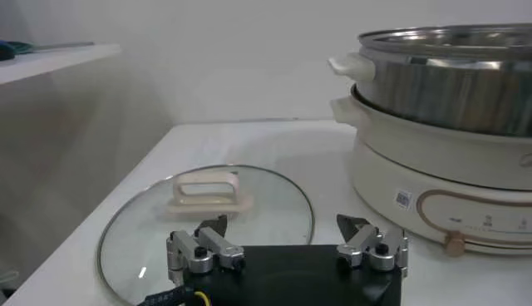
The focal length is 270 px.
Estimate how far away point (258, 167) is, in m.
0.495
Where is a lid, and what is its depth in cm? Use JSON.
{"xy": [126, 266], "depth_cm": 31.7}
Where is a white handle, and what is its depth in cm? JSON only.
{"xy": [353, 66], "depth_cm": 31.4}
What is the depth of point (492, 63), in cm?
21.7
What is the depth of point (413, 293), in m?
0.272
